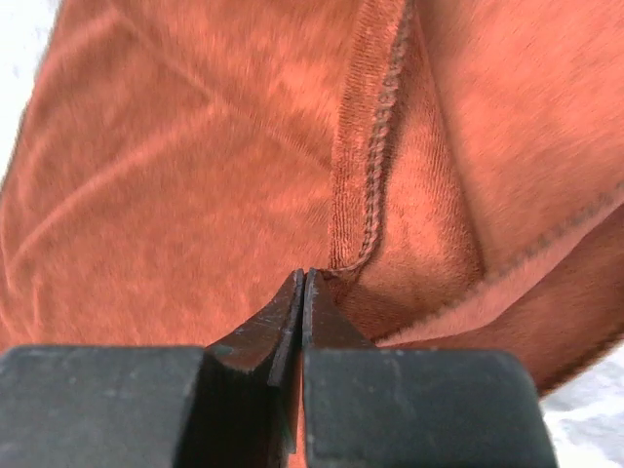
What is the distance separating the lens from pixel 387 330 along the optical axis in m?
0.154

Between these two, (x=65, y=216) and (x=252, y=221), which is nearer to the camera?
(x=252, y=221)

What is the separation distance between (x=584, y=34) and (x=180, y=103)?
0.158 metres

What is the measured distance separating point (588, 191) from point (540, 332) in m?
0.054

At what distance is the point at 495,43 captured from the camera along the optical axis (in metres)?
0.125

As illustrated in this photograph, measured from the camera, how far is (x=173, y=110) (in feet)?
0.586

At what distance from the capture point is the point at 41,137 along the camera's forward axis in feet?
0.716

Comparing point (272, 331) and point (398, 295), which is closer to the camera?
point (272, 331)

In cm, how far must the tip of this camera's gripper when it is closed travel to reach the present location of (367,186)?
4.3

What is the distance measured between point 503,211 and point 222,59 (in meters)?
0.124

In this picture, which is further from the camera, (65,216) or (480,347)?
(65,216)

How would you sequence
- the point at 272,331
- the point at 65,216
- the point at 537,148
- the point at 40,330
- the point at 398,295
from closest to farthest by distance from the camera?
1. the point at 272,331
2. the point at 537,148
3. the point at 398,295
4. the point at 65,216
5. the point at 40,330

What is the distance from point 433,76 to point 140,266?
0.175m

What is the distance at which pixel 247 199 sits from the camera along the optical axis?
0.569 feet

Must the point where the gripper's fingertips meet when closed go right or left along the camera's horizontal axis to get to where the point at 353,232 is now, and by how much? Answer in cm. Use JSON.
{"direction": "right", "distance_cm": 1.8}

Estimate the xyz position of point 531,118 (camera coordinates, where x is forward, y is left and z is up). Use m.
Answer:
(0.127, -0.071, 0.038)

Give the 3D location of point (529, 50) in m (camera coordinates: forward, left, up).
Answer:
(0.123, -0.068, 0.059)

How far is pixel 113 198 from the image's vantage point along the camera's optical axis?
20.4cm

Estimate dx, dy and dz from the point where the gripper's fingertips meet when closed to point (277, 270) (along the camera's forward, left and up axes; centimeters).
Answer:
(2.6, 1.4, 0.1)

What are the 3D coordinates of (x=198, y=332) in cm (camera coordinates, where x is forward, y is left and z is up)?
(20.5, 6.5, -5.4)

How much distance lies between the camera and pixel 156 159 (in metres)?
0.188

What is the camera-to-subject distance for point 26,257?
0.812 ft

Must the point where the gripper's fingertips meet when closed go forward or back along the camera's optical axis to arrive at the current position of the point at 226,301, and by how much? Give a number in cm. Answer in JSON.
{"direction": "forward", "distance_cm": 4.1}

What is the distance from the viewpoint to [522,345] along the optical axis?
0.475ft

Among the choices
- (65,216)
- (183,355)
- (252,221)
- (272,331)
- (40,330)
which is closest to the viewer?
(183,355)

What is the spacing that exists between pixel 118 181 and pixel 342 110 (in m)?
0.131

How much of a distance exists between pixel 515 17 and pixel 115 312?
0.243 metres
